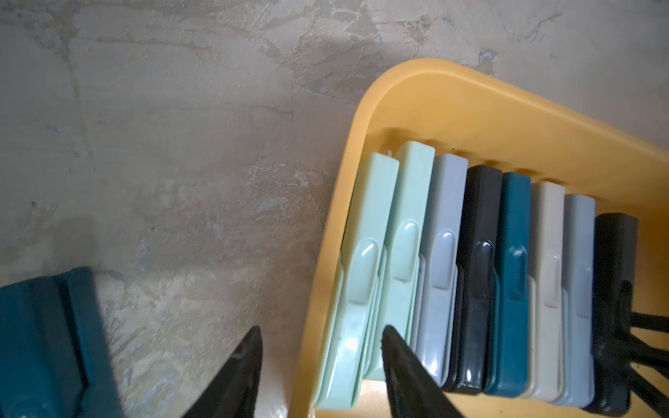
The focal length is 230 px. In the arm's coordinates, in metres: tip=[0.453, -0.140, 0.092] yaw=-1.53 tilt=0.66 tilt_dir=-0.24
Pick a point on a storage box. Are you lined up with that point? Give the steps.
Storage box: pixel (435, 103)
Where the gripper would land if it went straight down: (327, 336)
Gap right in the image ≈ 0.064 m
Gap up in the image ≈ 0.107 m
Image right, in the arm's axes = (cos(yaw), sin(yaw)) = (cos(-1.53), sin(-1.53)) = (0.041, -0.999)
Image up, in the arm's axes = (-sin(yaw), cos(yaw)) = (0.999, 0.041)
Move = gap right × image right + gap up × image up = 0.064 × (0.041, -0.999) + 0.107 × (0.999, 0.041) = (0.110, -0.060) m
New position = tip + move = (0.453, -0.140) + (0.110, -0.060) = (0.563, -0.200) m
Distance to move = √(0.110² + (-0.060)²) = 0.125 m
Lined up (within 0.02 m)? 0.125 ≥ 0.02, so no
